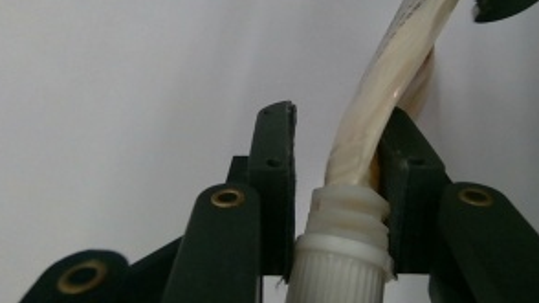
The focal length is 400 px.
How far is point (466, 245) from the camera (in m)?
0.061
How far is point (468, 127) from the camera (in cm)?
20.6
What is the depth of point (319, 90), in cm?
23.6
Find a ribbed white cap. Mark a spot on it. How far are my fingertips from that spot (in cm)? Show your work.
Where the fingertips would meet: pixel (321, 138), depth: about 11.4 cm
Ribbed white cap: pixel (343, 269), depth: about 7.0 cm
Ahead = object depth - fingertip depth = 7.0 - 11.4 = -4.4 cm
Right of the fingertips: about 0.0 cm
Down from the fingertips: about 2.0 cm
Distance = sqrt(ahead^2 + right^2 + down^2) = sqrt((-4.4)^2 + 0.0^2 + 2.0^2) = 4.8 cm
